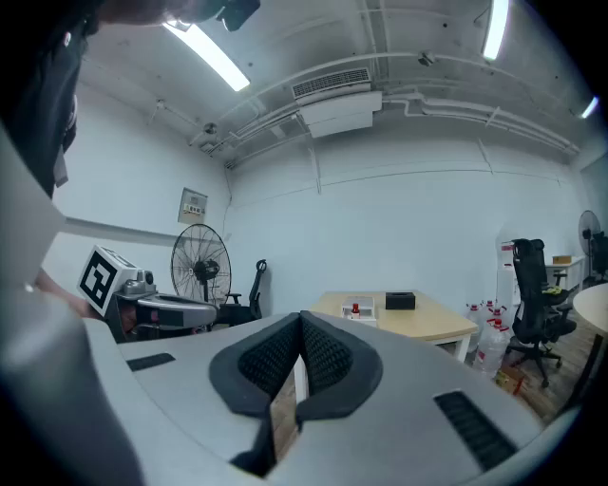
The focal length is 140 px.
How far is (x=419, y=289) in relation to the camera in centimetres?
127.5

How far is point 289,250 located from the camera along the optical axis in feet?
6.31

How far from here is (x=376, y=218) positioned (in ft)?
5.09

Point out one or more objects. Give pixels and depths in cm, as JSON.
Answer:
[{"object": "bottle", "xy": [356, 309], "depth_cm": 70.9}]

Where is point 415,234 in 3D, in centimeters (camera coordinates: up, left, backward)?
(6.1, -123.4, -136.4)

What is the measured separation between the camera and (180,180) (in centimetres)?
165.5

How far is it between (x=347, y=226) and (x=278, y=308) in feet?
4.71

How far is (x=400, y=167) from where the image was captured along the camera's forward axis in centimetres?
149.2

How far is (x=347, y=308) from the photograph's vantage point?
78.0 cm

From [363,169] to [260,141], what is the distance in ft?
6.05

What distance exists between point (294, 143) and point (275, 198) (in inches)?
40.01

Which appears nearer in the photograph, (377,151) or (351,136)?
(377,151)

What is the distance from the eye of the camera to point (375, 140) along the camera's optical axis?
1643 millimetres

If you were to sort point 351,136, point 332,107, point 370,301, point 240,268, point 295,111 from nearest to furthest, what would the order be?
point 370,301, point 332,107, point 295,111, point 351,136, point 240,268

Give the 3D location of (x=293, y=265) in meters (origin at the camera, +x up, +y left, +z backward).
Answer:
(-0.329, 0.148, -1.874)

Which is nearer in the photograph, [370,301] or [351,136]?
[370,301]

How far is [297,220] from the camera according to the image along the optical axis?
76.00 inches

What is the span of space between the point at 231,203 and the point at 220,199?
22.1 cm
